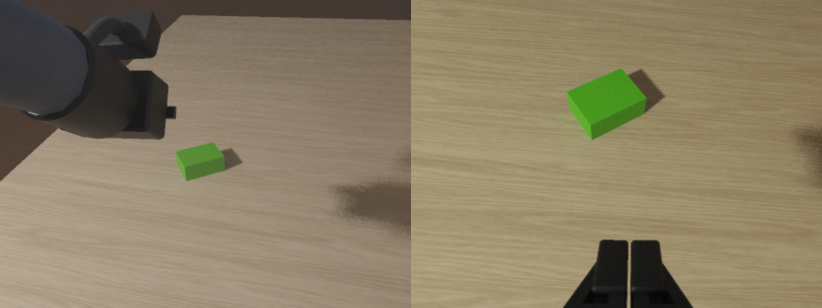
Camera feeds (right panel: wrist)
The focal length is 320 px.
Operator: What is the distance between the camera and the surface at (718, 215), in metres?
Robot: 0.302 metres.
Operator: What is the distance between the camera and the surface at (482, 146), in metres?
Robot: 0.333 metres.
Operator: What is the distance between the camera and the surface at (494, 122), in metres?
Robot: 0.347 metres.
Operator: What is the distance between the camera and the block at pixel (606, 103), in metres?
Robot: 0.329 metres.
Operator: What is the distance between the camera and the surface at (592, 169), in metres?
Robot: 0.323 metres.
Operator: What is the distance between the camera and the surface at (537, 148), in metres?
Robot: 0.333 metres.
